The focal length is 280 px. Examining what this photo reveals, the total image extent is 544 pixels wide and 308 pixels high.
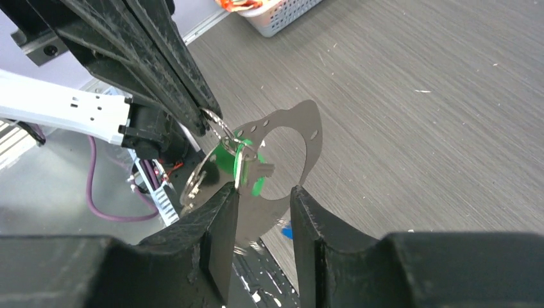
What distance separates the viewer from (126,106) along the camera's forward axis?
405 mm

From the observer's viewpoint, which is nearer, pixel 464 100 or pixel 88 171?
pixel 464 100

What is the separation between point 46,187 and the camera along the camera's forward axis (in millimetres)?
588

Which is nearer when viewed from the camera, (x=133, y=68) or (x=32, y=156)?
(x=133, y=68)

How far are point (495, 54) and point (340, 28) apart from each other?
0.27m

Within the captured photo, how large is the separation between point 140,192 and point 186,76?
0.48 m

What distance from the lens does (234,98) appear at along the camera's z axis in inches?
22.02

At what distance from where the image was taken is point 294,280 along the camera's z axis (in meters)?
0.42

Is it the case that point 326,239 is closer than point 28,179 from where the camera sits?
Yes

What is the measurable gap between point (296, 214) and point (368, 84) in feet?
1.50

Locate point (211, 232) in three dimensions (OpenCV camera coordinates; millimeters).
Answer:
(-18, 23, 86)

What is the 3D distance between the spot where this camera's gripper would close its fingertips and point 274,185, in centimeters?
32.9

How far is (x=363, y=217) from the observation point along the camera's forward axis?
0.43 meters

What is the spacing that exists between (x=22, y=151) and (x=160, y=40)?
0.75 metres

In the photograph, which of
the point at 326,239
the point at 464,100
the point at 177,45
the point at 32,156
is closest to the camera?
the point at 326,239

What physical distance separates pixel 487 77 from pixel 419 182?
0.22 meters

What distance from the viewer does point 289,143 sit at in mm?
498

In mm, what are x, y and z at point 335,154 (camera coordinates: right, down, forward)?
(115, -4, 475)

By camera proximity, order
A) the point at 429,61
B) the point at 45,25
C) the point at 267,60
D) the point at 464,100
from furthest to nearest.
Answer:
the point at 267,60 → the point at 429,61 → the point at 464,100 → the point at 45,25

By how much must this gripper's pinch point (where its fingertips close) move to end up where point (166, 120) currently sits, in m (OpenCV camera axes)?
(-0.159, -0.077, 0.290)

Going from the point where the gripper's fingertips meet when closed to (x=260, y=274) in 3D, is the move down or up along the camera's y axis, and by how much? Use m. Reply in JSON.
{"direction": "down", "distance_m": 0.166}

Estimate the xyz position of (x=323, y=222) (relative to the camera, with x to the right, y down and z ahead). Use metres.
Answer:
(0.018, 0.022, 0.091)

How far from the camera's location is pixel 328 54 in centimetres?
54.6

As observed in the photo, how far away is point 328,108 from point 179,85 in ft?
1.37

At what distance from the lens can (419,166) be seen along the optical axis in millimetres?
438

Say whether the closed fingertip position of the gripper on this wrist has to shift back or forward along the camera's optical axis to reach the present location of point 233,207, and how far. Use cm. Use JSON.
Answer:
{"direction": "back", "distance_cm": 1.8}

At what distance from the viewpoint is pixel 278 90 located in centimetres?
54.2
